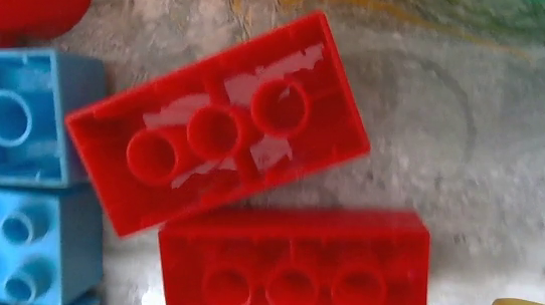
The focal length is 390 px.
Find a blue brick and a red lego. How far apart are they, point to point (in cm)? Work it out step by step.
Blue brick: pixel (28, 87), depth ≈ 10.0 cm
Red lego: pixel (323, 280), depth ≈ 9.5 cm
Difference in the image plane ≈ 9.0 cm
Depth difference = 10.0 − 9.5 = 0.5 cm
Total distance = √(difference in the image plane² + depth difference²) = √(9.0² + 0.5²) = 9.0 cm
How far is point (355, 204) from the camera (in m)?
0.111
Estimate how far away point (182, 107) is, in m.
0.107
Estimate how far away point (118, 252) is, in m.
0.121
